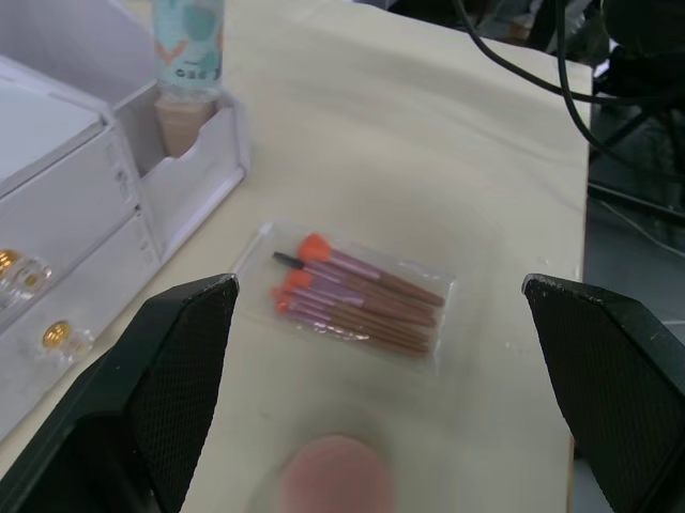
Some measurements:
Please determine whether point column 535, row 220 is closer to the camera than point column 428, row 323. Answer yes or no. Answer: No
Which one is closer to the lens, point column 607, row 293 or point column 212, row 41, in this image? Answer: point column 607, row 293
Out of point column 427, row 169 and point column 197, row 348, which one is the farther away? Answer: point column 427, row 169
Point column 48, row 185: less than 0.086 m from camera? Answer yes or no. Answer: No
